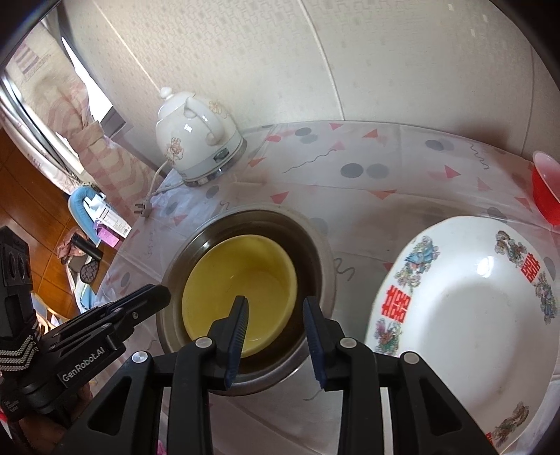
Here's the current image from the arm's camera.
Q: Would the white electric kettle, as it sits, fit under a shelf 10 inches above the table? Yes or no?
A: Yes.
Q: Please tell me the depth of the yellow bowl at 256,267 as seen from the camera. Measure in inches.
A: 8.1 inches.
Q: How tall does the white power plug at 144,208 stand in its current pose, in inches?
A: 1.2 inches.
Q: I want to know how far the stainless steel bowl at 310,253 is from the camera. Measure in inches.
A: 6.6 inches.
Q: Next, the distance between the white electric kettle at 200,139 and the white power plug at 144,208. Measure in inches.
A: 8.2 inches.
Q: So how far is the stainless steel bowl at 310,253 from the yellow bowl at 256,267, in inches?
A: 2.4 inches.
